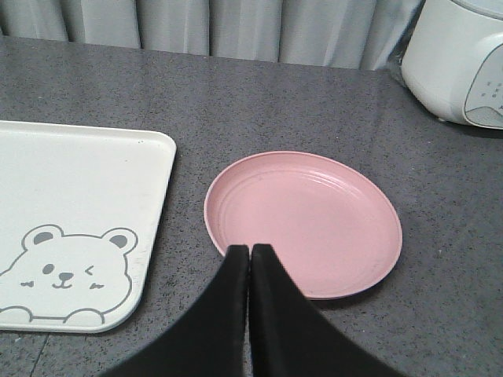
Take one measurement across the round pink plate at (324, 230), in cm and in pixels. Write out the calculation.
Real span ≈ 19.4 cm
Opposite edges: (218, 176), (393, 265)
Apparent span = √((393 − 218)² + (265 − 176)²) = 196 px
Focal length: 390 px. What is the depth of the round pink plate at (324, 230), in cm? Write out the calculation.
Distance from the camera = focal length × real span / apparent span = 390 × 19.4 / 196 = 38.6 cm
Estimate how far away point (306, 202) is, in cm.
43.1
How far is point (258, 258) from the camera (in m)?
0.105
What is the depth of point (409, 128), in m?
0.585
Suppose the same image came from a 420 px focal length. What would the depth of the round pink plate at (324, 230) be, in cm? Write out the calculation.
Distance from the camera = focal length × real span / apparent span = 420 × 19.4 / 196 = 41.6 cm
